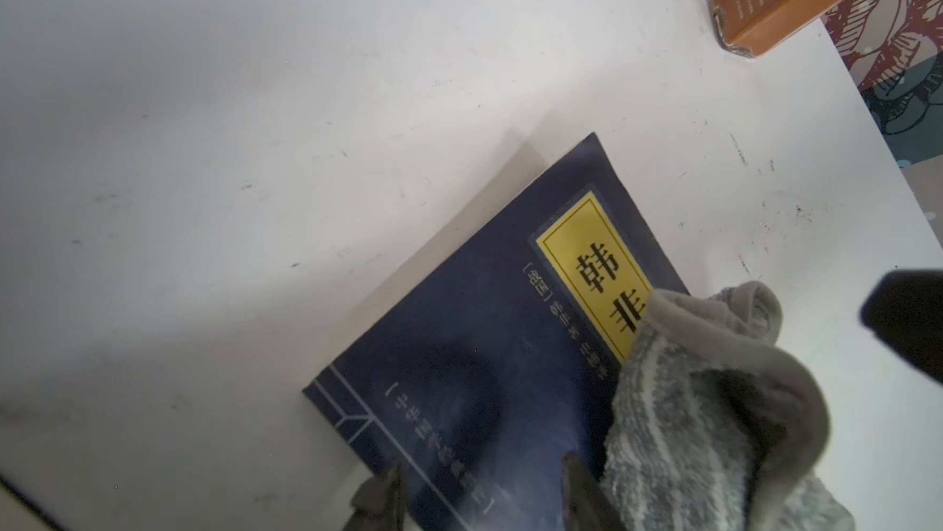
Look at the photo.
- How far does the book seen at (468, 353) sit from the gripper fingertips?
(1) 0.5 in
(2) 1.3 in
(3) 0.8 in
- (2)
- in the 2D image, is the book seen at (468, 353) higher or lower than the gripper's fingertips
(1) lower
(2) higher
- (2)
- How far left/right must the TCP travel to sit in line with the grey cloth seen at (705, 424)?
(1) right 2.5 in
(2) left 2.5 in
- (1)
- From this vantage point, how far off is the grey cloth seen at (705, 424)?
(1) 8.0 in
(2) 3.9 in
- (2)
